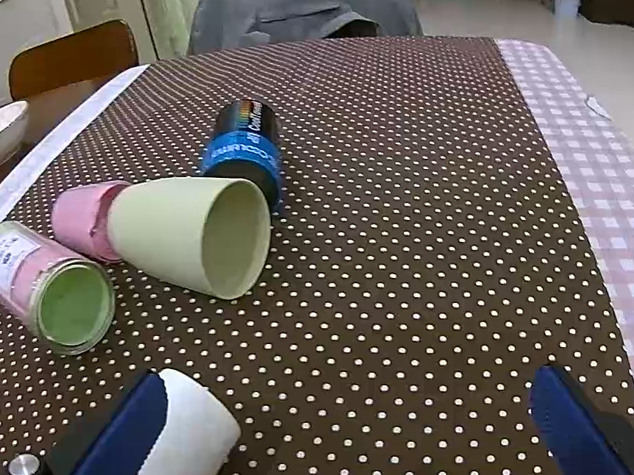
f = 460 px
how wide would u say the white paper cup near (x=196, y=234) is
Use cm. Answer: 6.9 cm
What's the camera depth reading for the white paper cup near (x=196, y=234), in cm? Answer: 25.4 cm
